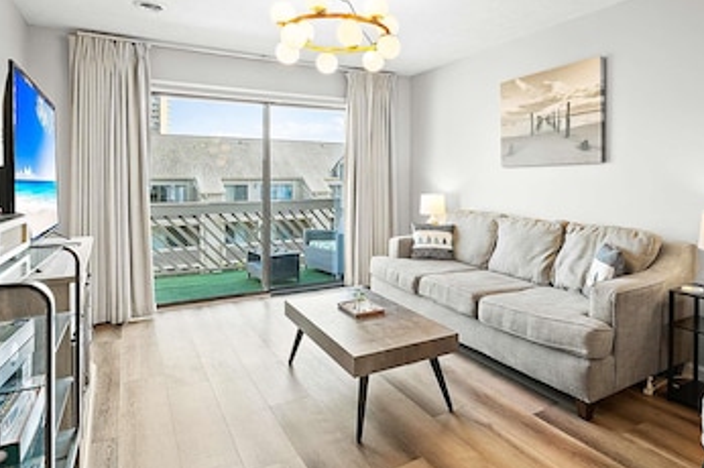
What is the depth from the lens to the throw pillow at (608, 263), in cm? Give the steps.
Edges: (617, 246), (585, 289)
Physical span parallel to the image plane ~ 33.1 cm
Span in the image = sqrt((617 - 585)**2 + (289 - 246)**2) = 54 px
Focal length ~ 450 px
Depth = focal length * physical span / span in the image = 450 * 33.1 / 54 = 275.8 cm
